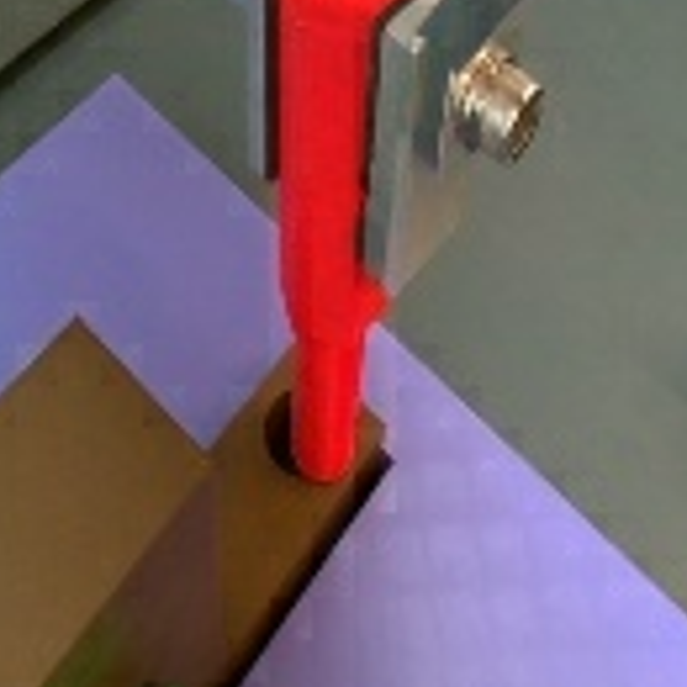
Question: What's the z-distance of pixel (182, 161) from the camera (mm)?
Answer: About 250 mm from the camera.

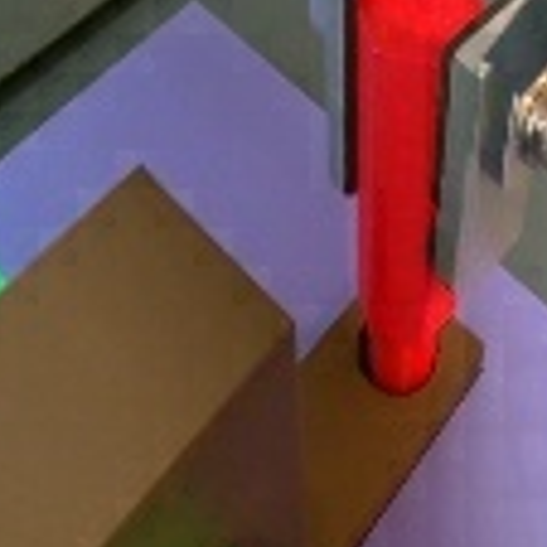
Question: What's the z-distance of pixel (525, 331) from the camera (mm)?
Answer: About 185 mm from the camera.

